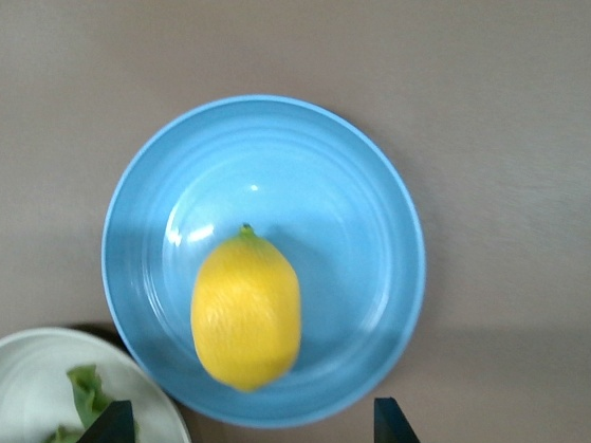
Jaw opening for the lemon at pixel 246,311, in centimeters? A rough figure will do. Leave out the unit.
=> 6
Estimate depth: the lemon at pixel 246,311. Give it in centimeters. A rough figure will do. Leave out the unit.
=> 20
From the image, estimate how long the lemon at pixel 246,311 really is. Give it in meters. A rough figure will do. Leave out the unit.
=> 0.09
